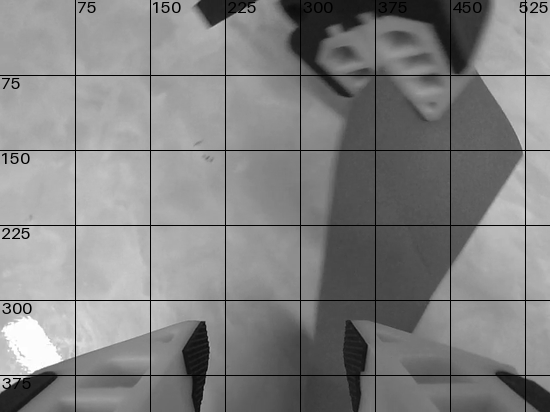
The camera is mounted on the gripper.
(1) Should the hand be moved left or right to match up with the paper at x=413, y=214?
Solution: The paper at x=413, y=214? right.
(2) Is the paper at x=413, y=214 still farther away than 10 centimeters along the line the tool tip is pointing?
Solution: no
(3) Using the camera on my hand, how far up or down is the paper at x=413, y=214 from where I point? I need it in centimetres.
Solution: I'd say 1 centimeter up.
